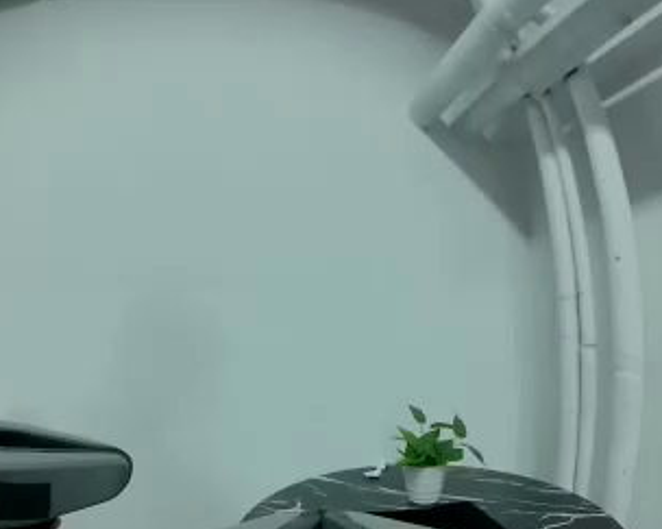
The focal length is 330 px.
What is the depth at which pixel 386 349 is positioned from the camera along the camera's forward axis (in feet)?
3.30

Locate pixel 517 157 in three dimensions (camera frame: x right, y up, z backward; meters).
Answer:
(0.822, 0.512, -1.416)

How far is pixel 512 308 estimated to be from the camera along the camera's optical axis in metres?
1.20

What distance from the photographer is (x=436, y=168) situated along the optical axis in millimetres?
1265

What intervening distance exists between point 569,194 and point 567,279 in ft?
0.88

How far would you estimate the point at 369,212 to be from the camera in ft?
3.67

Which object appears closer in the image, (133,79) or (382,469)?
(382,469)

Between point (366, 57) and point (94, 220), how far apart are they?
1.17 metres

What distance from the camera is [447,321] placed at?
43.24 inches

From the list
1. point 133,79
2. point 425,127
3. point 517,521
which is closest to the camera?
point 517,521

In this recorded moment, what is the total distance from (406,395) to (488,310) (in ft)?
1.53

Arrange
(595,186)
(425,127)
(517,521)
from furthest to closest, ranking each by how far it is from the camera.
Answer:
(425,127)
(595,186)
(517,521)

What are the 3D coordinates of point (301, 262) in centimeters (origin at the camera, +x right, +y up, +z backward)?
(-8.7, 0.8, -99.3)

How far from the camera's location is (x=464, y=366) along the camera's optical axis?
1.07m

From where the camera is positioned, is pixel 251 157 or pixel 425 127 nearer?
pixel 251 157

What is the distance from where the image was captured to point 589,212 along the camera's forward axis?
891 mm

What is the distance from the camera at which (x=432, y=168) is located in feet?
4.13

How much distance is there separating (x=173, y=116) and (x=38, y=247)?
0.56m

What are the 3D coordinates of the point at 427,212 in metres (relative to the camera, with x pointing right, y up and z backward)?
(0.344, 0.195, -1.194)

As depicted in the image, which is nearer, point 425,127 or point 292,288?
point 292,288

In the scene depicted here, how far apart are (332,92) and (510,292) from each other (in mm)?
1000

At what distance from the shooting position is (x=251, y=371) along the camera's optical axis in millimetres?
859

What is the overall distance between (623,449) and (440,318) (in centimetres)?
68.6
